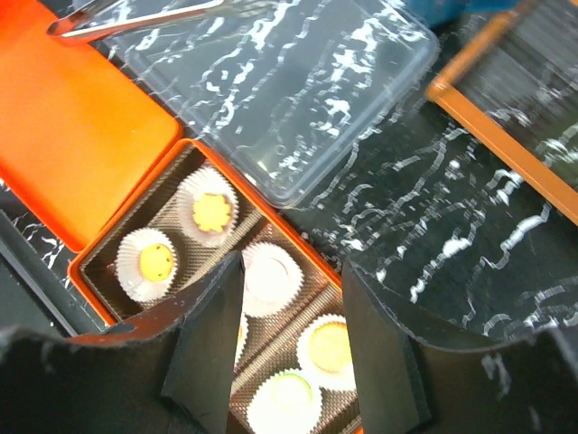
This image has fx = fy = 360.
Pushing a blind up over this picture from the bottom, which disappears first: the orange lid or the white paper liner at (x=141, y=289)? the white paper liner
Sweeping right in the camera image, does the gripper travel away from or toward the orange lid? away from
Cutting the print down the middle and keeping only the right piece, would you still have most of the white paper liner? no
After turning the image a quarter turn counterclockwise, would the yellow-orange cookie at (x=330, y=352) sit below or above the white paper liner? above
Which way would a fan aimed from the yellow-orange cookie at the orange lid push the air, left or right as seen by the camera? left
